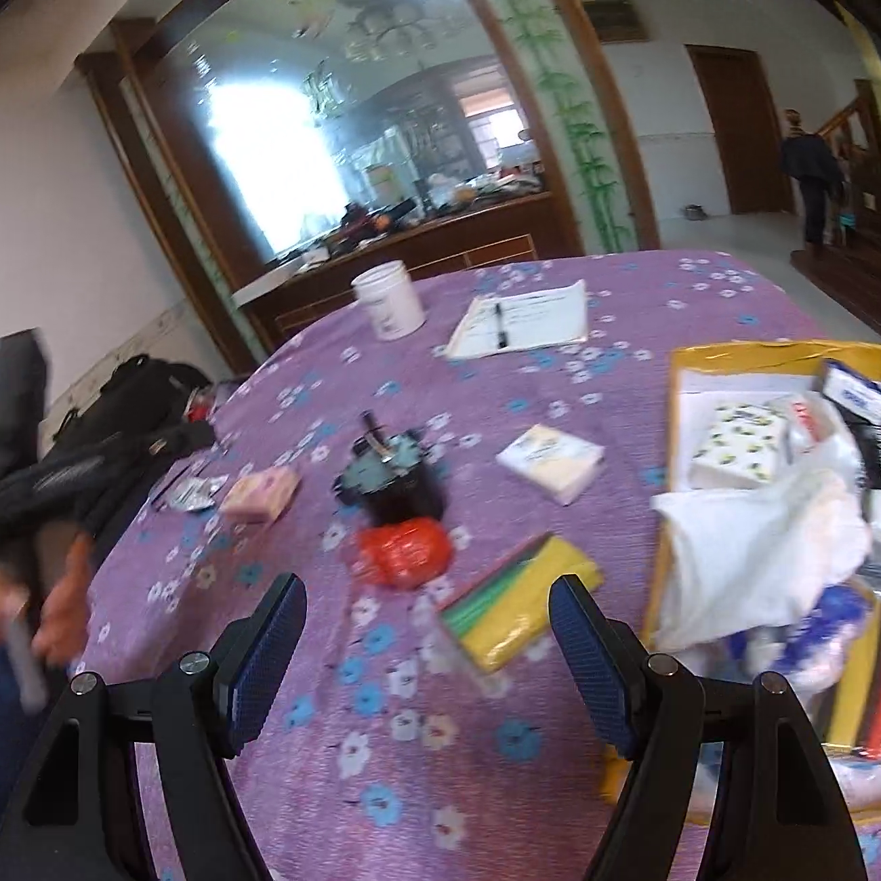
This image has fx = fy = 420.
> Find the depth of the yellow-rimmed box. [millimeters]
About 233mm.
> Compute the depth of the white cloth in camera coordinates. [millimeters]
143mm.
> From the yellow-rimmed box near (772, 353), how far is the white jar near (389, 305)? [millimeters]
I get 505mm.
> In this picture, how far from the camera is the yellow sponge pack near (521, 604)? [millimeters]
About 203mm.
> Which has the larger distance to the camera, the pen or the black bag near (121, 400)?
The black bag is deeper.
> Let me know the depth of the pink pack near (263, 495). [millimeters]
363mm.
